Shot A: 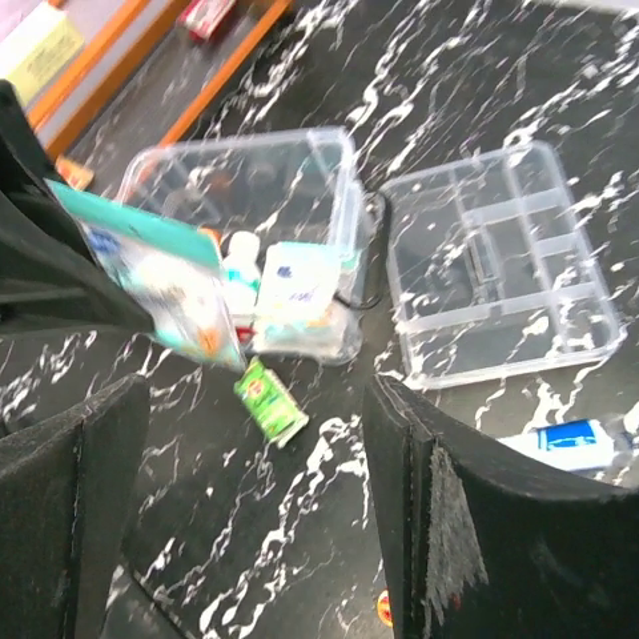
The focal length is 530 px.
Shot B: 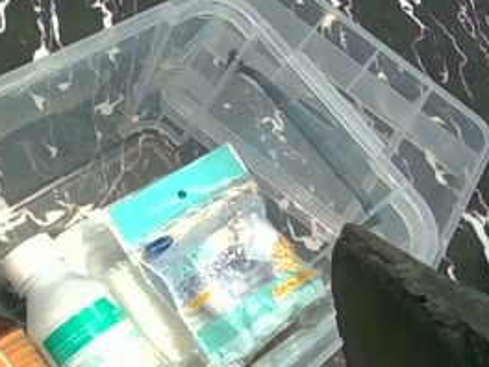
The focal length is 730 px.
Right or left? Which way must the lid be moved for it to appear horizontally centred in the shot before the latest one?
Left.
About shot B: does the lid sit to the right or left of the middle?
Left.
